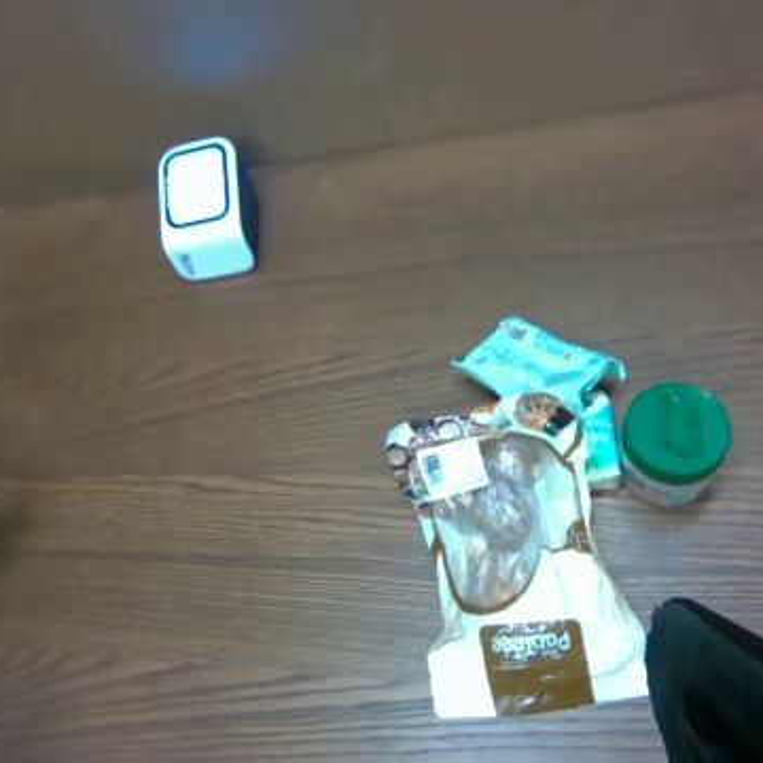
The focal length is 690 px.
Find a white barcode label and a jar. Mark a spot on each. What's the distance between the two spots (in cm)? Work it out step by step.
White barcode label: at (450, 463), depth ≈ 52.2 cm
Jar: at (677, 422), depth ≈ 45.4 cm
Offset in the image plane ≈ 14.3 cm
Depth offset = 52.2 − 45.4 = 6.8 cm
Straight-line distance = √(offset in the image plane² + depth offset²) = √(14.3² + 6.8²) = 15.8 cm
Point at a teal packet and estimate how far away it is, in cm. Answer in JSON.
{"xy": [522, 361], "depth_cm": 55.4}
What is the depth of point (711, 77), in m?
0.63
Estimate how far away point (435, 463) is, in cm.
52.8
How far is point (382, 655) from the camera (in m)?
0.53
